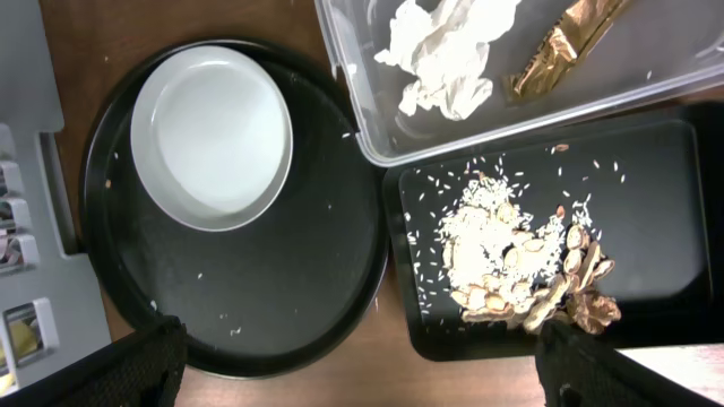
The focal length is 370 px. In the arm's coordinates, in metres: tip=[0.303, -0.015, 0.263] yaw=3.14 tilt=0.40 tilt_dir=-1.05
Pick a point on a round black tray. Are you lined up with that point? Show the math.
Round black tray: at (267, 286)
Spot straight below the gripper: (417, 215)
Gap right in the picture ≈ -0.162 m
Gap up in the picture ≈ -0.084 m
Picture right, in the arm's axes = (cos(yaw), sin(yaw)) = (cos(3.14), sin(3.14)) = (-1.000, 0.002)
Picture up, in the arm's axes = (-sin(yaw), cos(yaw)) = (-0.002, -1.000)
Move = gap right × picture right + gap up × picture up = -0.162 × (-1.000, 0.002) + (-0.084) × (-0.002, -1.000) = (0.162, 0.084) m
New position = tip + move = (0.303, -0.015) + (0.162, 0.084) = (0.465, 0.069) m
Distance to move = √(0.162² + 0.084²) = 0.182 m
Lined up (within 0.02 m)? 0.182 ≥ 0.02, so no
